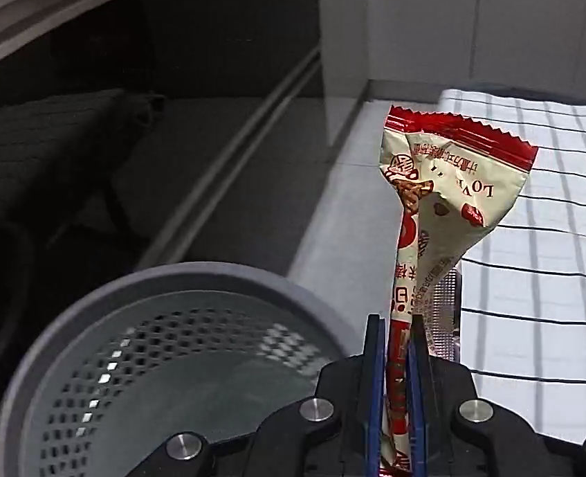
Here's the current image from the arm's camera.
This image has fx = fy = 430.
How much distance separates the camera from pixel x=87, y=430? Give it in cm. Approx. 30.0 centimetres
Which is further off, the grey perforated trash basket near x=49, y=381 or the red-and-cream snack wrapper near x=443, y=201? The grey perforated trash basket
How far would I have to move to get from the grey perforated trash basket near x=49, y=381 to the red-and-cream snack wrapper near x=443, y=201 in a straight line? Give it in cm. Approx. 30.5 centimetres
